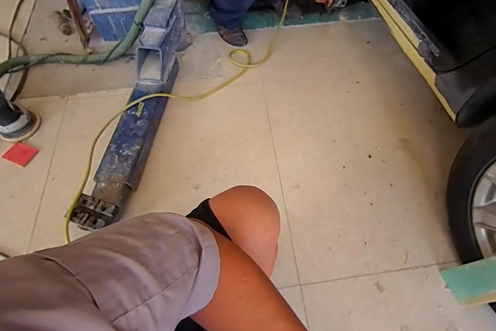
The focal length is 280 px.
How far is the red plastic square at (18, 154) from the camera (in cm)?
99.0
